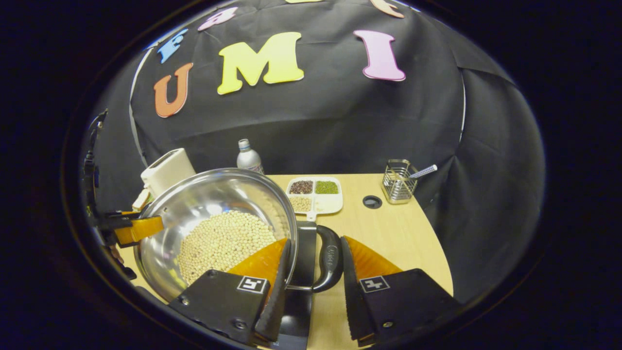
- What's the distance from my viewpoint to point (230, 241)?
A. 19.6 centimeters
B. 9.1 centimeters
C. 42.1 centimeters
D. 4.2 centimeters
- A
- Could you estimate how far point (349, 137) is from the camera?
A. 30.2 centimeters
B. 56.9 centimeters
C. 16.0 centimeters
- B
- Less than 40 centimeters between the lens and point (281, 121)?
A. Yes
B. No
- B
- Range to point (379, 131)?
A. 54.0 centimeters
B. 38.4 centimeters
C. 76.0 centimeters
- A
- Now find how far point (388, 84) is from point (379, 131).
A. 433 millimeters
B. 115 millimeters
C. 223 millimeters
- C
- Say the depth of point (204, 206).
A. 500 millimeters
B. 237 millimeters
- B
